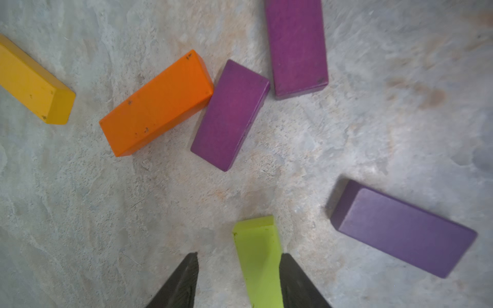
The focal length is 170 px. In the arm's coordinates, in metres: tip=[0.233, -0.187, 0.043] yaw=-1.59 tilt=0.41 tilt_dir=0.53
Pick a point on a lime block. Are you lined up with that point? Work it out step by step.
Lime block: at (255, 239)
Going straight down, the gripper lands at: (246, 240)
Gap right in the image ≈ 0.007 m
Gap up in the image ≈ 0.001 m
Image right, in the arm's axes = (cos(yaw), sin(yaw)) = (cos(-1.59), sin(-1.59)) = (-0.019, -1.000)
Image up, in the arm's axes = (-sin(yaw), cos(yaw)) = (1.000, -0.019)
Move = gap right × image right + gap up × image up = 0.007 × (-0.019, -1.000) + 0.001 × (1.000, -0.019) = (0.001, -0.007) m
Goal = tip + move = (0.233, -0.187) + (0.001, -0.007) = (0.234, -0.194) m
Distance to move = √(0.001² + (-0.007)²) = 0.007 m
Lined up (within 0.02 m)? 0.007 < 0.02, so yes
